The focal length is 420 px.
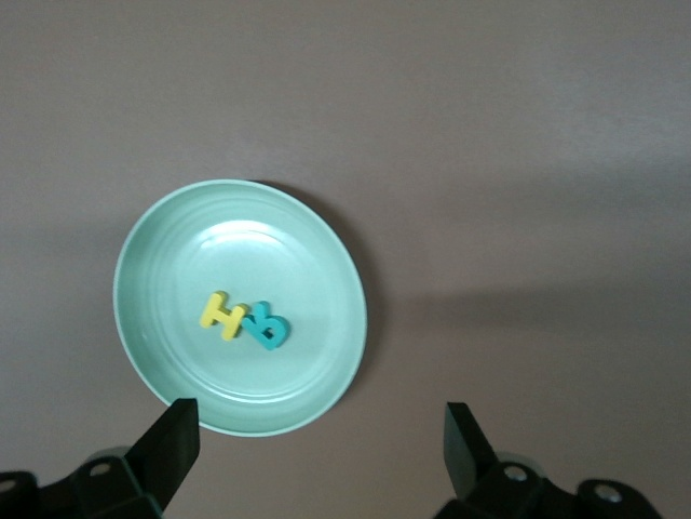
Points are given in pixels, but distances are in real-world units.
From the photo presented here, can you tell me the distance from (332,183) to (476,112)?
11.2 centimetres

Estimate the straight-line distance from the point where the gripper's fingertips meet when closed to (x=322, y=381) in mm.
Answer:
159

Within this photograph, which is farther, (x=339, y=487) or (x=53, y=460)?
(x=53, y=460)

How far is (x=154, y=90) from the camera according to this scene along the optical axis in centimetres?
31.7

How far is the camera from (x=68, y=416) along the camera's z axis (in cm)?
38.3

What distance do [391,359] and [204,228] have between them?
0.177 metres

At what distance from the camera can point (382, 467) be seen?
0.345 metres

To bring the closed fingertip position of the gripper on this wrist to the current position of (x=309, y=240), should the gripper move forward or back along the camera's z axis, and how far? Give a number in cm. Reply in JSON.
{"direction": "forward", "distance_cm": 14.2}

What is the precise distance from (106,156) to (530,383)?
0.375 metres

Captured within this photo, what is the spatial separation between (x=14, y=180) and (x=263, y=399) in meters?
0.278

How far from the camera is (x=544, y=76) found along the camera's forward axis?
27.6 cm

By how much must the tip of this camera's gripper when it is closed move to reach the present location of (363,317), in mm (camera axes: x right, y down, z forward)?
(20, -25, 130)

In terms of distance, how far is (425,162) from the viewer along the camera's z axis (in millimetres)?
296

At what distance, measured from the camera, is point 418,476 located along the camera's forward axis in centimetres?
34.1

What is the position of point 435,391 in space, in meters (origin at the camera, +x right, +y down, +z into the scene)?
(0.068, 0.100, 0.326)

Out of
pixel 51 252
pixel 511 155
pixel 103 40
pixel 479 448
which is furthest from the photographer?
pixel 51 252

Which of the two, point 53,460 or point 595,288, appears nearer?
point 595,288

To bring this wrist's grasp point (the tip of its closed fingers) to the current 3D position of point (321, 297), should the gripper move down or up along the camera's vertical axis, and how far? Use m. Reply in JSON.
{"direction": "up", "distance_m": 0.037}

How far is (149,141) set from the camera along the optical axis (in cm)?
32.4

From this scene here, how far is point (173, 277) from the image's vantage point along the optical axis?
33.5 cm

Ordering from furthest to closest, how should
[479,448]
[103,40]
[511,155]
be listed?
[103,40] > [511,155] > [479,448]

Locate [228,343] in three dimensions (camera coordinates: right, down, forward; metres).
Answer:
(-0.098, 0.064, 0.338)

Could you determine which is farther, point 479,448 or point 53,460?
point 53,460

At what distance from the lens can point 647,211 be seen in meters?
0.281

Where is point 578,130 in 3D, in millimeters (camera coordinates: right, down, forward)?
(154, -90, 278)

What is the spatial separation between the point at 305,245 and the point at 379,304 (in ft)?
0.235

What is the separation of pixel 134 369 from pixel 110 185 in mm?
158
